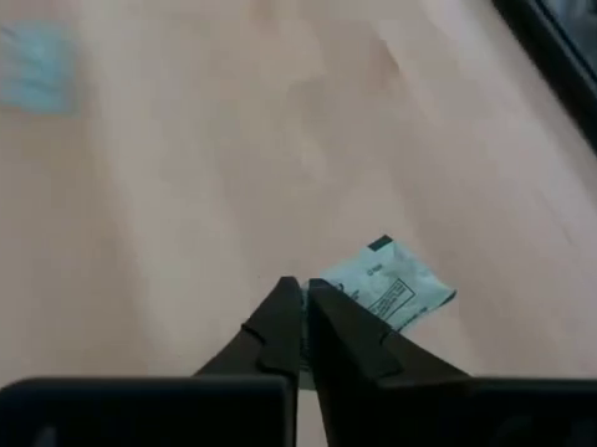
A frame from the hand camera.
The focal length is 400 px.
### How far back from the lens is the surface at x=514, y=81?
29.8 cm

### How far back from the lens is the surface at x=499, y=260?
23.6 cm

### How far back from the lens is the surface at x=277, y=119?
22.9 cm

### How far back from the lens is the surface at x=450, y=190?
24.5 cm

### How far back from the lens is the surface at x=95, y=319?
16.4 cm

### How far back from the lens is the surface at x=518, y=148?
27.4 cm

